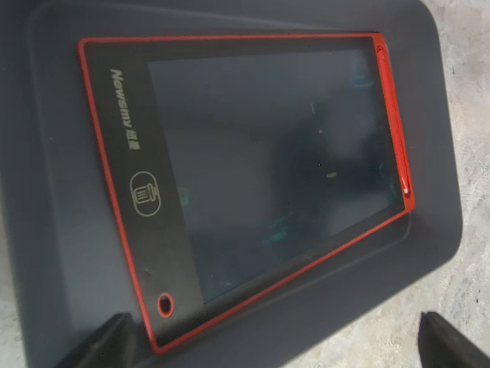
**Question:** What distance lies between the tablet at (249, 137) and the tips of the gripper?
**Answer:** about 108 mm

